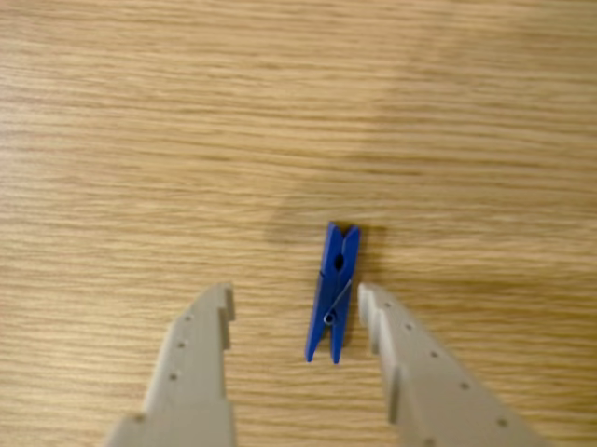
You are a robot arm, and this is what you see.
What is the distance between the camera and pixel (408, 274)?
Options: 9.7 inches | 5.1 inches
5.1 inches
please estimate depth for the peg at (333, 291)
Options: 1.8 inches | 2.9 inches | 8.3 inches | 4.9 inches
4.9 inches
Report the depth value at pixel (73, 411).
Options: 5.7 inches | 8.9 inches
5.7 inches
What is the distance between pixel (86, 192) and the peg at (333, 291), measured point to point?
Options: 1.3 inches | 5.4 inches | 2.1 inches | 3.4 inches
3.4 inches
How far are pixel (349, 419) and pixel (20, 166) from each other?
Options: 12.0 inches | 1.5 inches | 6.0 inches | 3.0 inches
6.0 inches
